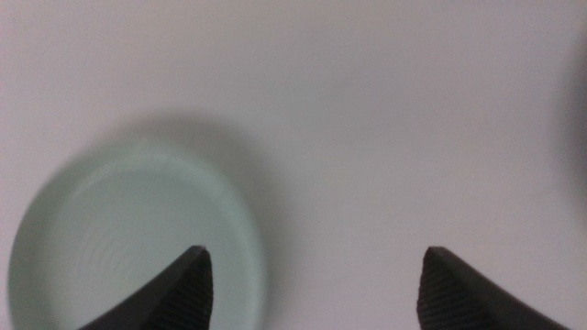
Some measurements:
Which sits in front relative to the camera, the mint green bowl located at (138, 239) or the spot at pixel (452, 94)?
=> the spot at pixel (452, 94)
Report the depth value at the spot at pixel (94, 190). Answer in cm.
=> 29.1 centimetres
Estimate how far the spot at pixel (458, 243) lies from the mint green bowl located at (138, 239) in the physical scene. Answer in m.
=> 0.206 metres
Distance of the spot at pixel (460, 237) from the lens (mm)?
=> 244 millimetres
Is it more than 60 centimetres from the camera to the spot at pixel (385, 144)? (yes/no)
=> no
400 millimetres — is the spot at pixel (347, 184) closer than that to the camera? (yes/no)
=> yes
